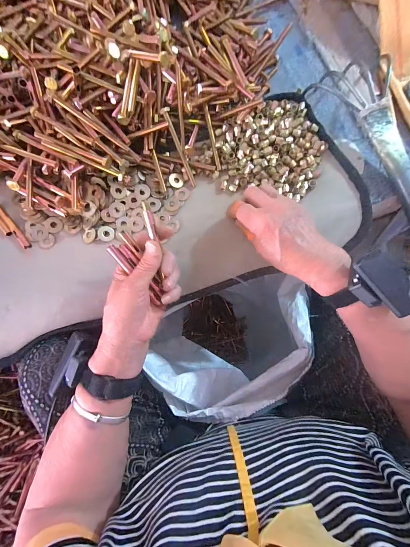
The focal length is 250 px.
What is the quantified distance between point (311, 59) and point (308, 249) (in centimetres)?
33.8

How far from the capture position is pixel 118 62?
1.031 ft

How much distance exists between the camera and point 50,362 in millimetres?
313

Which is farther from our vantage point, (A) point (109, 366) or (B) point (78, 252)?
(B) point (78, 252)

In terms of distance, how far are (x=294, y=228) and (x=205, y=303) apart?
0.512m

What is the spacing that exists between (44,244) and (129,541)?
0.337 meters

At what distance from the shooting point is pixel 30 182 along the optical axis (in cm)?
33.4

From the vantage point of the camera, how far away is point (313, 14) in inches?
16.04

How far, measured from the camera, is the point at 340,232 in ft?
1.120

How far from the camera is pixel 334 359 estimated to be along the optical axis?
0.368m

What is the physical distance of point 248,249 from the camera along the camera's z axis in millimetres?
348

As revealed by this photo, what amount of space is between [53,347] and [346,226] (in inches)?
16.54

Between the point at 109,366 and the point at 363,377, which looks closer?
the point at 109,366

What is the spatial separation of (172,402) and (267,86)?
49.5cm

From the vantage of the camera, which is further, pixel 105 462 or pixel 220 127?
pixel 220 127

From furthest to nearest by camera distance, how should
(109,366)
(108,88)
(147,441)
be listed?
1. (147,441)
2. (108,88)
3. (109,366)

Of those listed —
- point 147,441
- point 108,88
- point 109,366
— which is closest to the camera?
point 109,366

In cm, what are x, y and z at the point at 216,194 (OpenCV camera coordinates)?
(1.6, -11.3, 35.8)

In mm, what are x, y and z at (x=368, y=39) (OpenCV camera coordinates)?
(258, -367, 394)

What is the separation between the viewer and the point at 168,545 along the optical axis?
199 millimetres

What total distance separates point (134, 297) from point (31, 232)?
0.201 metres

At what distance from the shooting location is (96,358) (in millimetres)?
276

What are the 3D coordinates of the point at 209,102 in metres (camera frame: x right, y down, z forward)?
(0.006, -0.232, 0.341)
